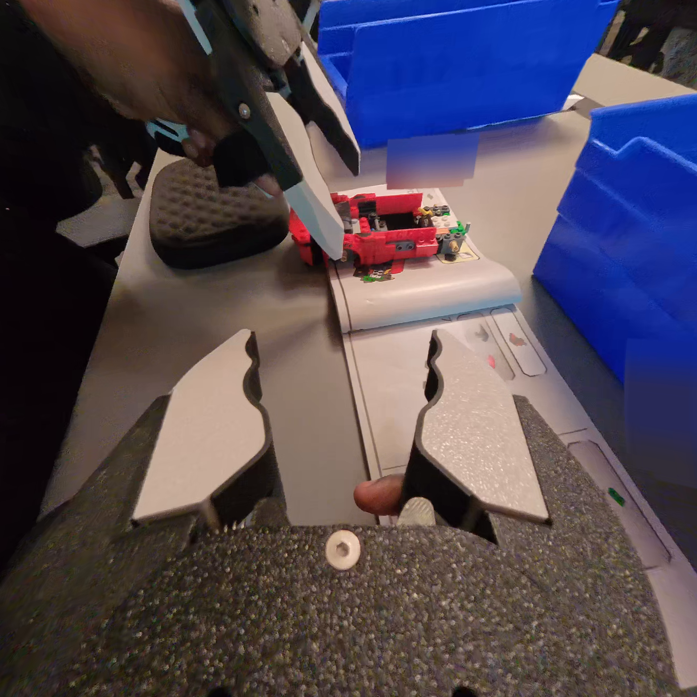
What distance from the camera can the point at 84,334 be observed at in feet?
0.703

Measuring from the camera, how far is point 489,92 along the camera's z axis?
33.6 cm

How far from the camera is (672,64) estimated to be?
170.9cm

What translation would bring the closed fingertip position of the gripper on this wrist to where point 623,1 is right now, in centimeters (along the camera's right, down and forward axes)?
(141.4, -177.3, 135.8)

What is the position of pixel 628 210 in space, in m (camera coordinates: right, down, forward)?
(0.139, -0.068, 0.145)

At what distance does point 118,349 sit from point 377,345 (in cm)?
18.3

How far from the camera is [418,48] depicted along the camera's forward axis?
0.288 metres

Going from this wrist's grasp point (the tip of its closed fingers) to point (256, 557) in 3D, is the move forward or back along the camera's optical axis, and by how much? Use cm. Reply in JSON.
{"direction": "back", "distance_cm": 9.6}

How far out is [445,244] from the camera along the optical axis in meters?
0.238

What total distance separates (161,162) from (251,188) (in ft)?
0.596

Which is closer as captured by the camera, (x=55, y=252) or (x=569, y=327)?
(x=569, y=327)

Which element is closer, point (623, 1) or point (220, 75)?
point (220, 75)

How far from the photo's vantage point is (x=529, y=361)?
18.6cm

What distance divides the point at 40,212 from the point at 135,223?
3.00 inches

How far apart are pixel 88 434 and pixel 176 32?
21.8cm

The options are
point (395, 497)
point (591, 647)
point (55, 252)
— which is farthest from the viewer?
point (55, 252)

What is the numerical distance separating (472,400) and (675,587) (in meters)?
0.135

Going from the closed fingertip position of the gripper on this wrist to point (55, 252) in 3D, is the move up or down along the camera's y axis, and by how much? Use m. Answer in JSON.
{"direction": "up", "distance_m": 0.065}

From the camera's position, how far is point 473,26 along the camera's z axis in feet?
0.929

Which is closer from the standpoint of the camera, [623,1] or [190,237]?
[190,237]

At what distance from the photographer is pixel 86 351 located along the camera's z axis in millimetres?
209

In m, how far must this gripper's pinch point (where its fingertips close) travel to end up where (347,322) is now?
0.056

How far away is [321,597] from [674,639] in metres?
0.166

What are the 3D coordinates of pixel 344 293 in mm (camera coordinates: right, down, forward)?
(-3, -39, 211)

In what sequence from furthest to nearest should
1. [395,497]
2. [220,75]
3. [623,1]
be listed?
[623,1], [220,75], [395,497]

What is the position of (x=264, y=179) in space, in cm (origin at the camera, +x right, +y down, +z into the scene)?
(-4.9, -9.9, 17.2)

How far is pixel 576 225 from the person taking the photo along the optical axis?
6.97 inches
